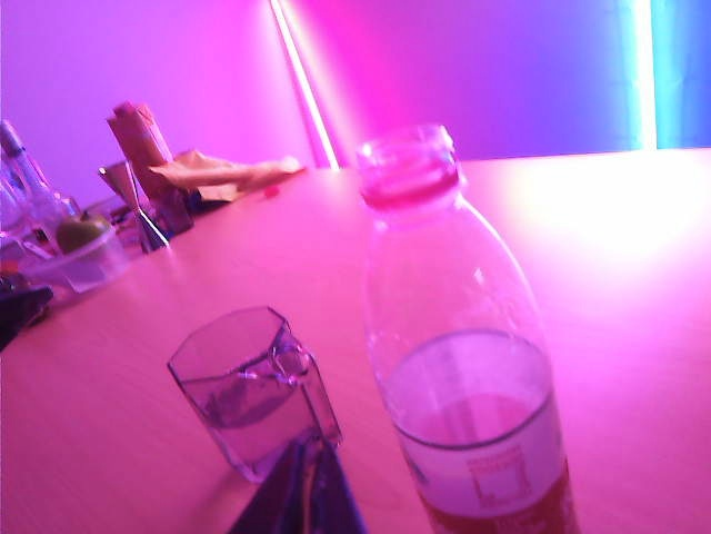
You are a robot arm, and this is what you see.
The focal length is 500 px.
Q: Which is at less depth: the point at (256, 136) or the point at (247, 386)? Answer in a sentence.
A: The point at (247, 386) sits closer.
Q: Which has the larger depth value, the point at (644, 218) or the point at (47, 368)? Answer in a sentence.
A: The farther one is the point at (47, 368).
Q: Where along the depth axis is the point at (27, 62), counting from the camera? Tell me briefly.
A: Estimated at 130.7 centimeters.
Q: Tell me how far into the scene the point at (398, 47) sits, measured from the camera. Tell me briefly.
A: Somewhere near 221.7 centimeters.
Q: Depth to the point at (478, 322), please. Tell me briefly.
A: Maybe 16.4 centimeters.
Q: I need the actual distance from the point at (398, 47) to the point at (247, 386), not the on-screen one. Tell me briefly.
A: 218.6 centimeters
Q: Distance from the point at (478, 322) to the point at (256, 136)? Tell me briefly.
A: 211.3 centimeters
Q: Measure the straight-line distance from the point at (47, 368) to the point at (644, 218). Tell me briefly.
A: Somewhere around 70.6 centimeters.
